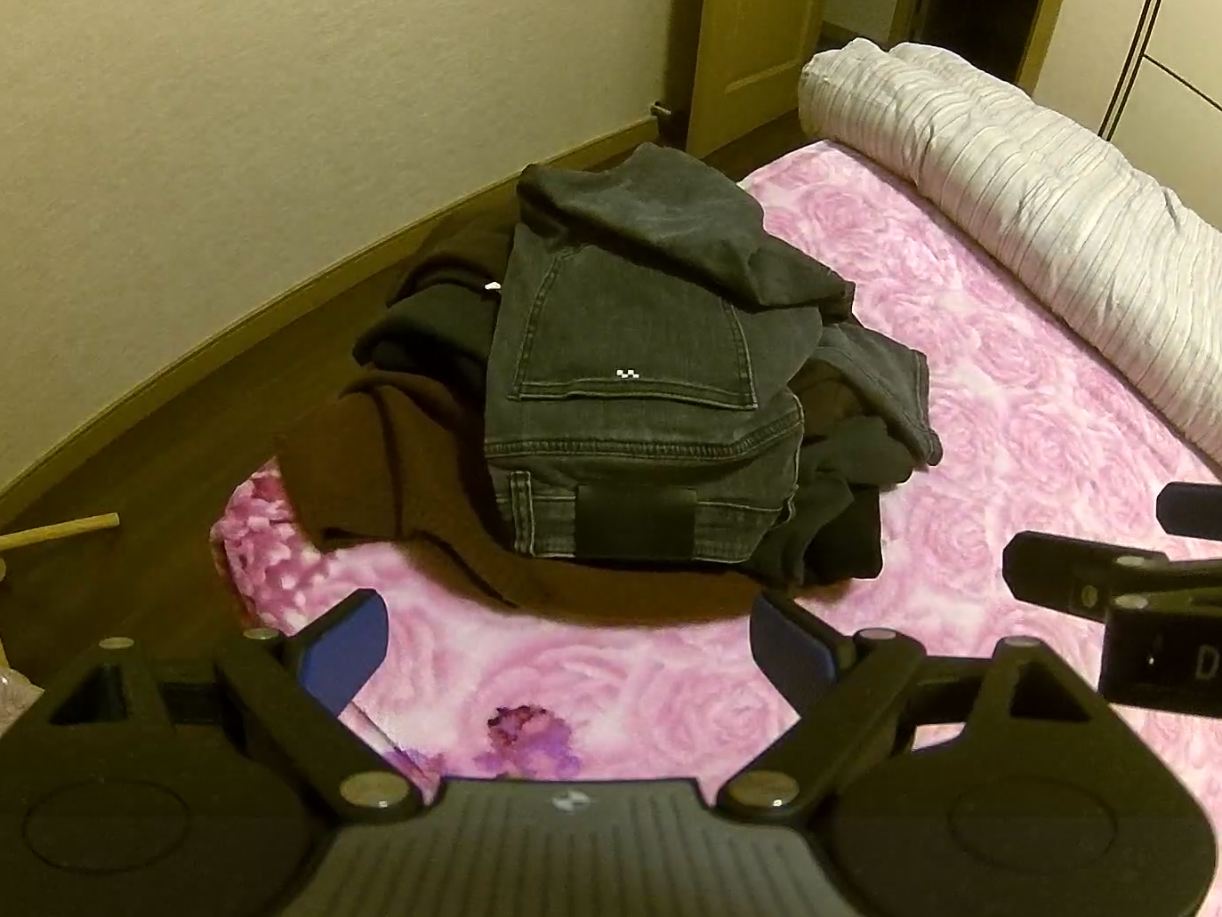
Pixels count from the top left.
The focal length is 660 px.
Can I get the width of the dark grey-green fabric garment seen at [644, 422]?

210 millimetres

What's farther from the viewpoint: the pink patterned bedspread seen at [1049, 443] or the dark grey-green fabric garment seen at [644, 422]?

The pink patterned bedspread

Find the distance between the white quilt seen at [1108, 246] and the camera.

632 millimetres

